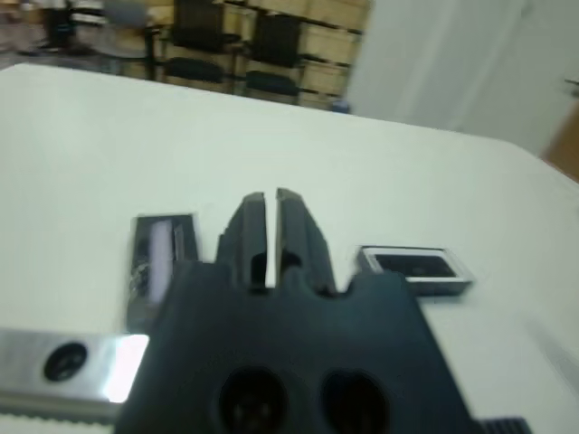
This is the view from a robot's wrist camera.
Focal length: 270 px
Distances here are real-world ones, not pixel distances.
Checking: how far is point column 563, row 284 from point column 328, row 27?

Looks like 3.090 m.

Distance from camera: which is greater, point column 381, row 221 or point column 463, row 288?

Point column 381, row 221 is more distant.

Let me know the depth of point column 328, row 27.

The depth is 2.680 m.

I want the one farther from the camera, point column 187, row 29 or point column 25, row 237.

point column 187, row 29

